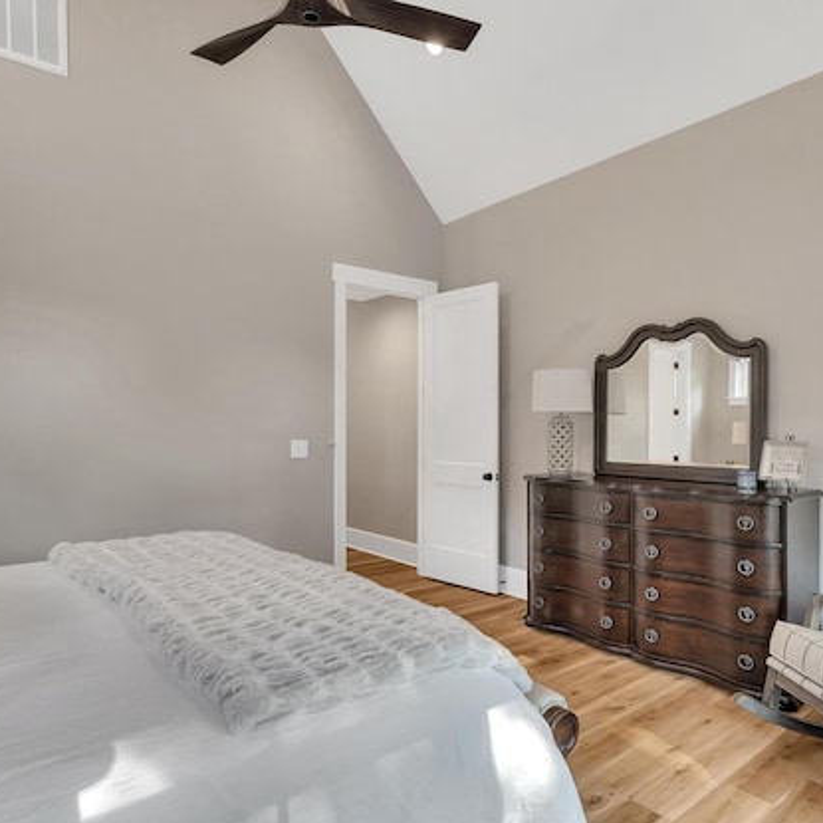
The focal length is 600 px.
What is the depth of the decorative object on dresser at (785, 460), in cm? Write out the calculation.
Edge pixels: (786, 437), (786, 491)
True span ≈ 24.8 cm
Span in the image = 491 − 437 = 54 px
Distance = focal length × true span / span in the image = 600 × 24.8 / 54 = 275.6 cm
